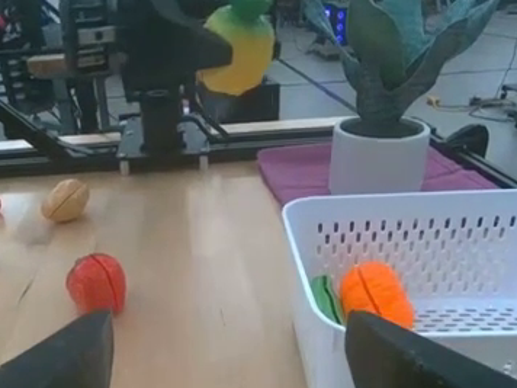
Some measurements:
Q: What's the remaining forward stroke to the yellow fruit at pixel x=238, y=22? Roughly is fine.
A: 23 centimetres
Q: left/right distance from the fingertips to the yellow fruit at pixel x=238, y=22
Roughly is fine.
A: 2 centimetres right
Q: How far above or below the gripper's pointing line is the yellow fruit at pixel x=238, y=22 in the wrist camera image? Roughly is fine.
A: 9 centimetres up
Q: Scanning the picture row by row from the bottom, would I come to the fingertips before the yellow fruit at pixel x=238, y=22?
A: yes
